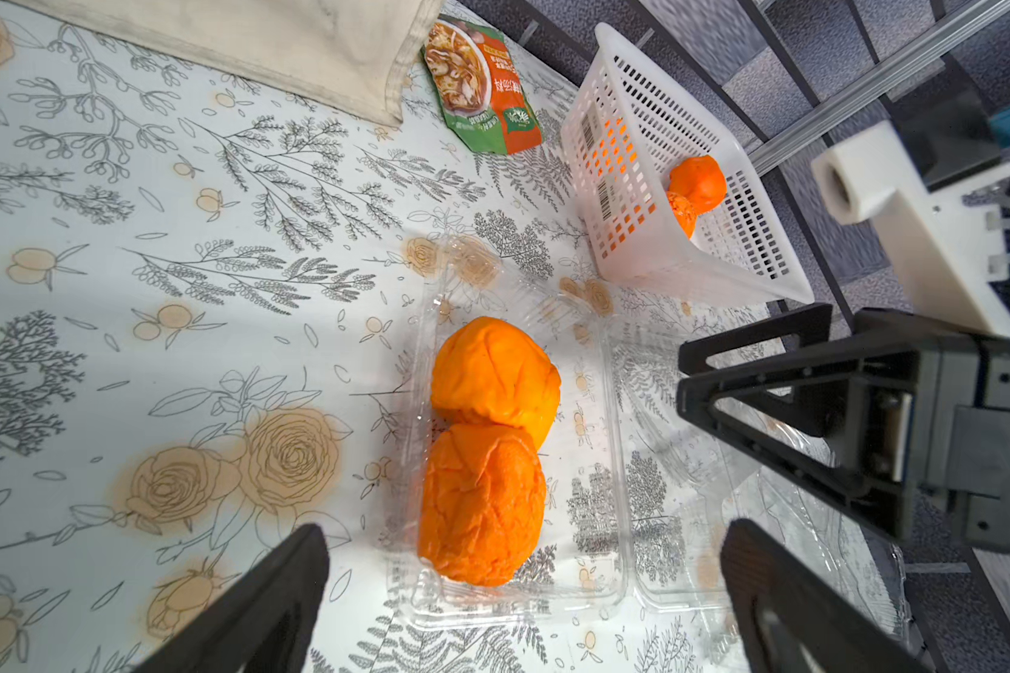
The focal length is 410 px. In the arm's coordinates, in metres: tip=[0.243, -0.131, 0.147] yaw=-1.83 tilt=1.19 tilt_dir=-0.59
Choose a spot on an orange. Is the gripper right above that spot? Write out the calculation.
Orange: pixel (484, 499)
Where the gripper would land: (336, 572)
Gap right in the image ≈ 0.038 m
Gap up in the image ≈ 0.024 m
Image right, in the arm's axes = (cos(yaw), sin(yaw)) = (cos(-1.83), sin(-1.83)) = (-0.256, -0.967)
Image up, in the arm's axes = (-sin(yaw), cos(yaw)) = (0.967, -0.256)
Move = gap right · image right + gap up · image up = 0.038 · (-0.256, -0.967) + 0.024 · (0.967, -0.256) = (0.013, -0.043) m
Goal = tip + move = (0.243, -0.131) + (0.013, -0.043) = (0.256, -0.174) m
Length of the move = √(0.013² + (-0.043)²) = 0.045 m
Lined up (within 0.02 m)? 0.045 ≥ 0.02, so no
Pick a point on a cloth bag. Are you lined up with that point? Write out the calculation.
Cloth bag: pixel (314, 18)
Where the gripper would land: (336, 572)
Gap right in the image ≈ -0.095 m
Gap up in the image ≈ 0.266 m
Image right, in the arm's axes = (cos(yaw), sin(yaw)) = (cos(-1.83), sin(-1.83)) = (-0.256, -0.967)
Image up, in the arm's axes = (-sin(yaw), cos(yaw)) = (0.967, -0.256)
Move = gap right · image right + gap up · image up = -0.095 · (-0.256, -0.967) + 0.266 · (0.967, -0.256) = (0.282, 0.024) m
Goal = tip + move = (0.243, -0.131) + (0.282, 0.024) = (0.525, -0.107) m
Length of the move = √(0.282² + 0.024²) = 0.283 m
Lined up (within 0.02 m)? 0.283 ≥ 0.02, so no
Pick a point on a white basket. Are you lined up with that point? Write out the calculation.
White basket: pixel (621, 213)
Where the gripper would land: (336, 572)
Gap right in the image ≈ 0.164 m
Gap up in the image ≈ 0.258 m
Image right, in the arm's axes = (cos(yaw), sin(yaw)) = (cos(-1.83), sin(-1.83)) = (-0.256, -0.967)
Image up, in the arm's axes = (-sin(yaw), cos(yaw)) = (0.967, -0.256)
Move = gap right · image right + gap up · image up = 0.164 · (-0.256, -0.967) + 0.258 · (0.967, -0.256) = (0.208, -0.225) m
Goal = tip + move = (0.243, -0.131) + (0.208, -0.225) = (0.451, -0.356) m
Length of the move = √(0.208² + (-0.225)²) = 0.306 m
Lined up (within 0.02 m)? 0.306 ≥ 0.02, so no
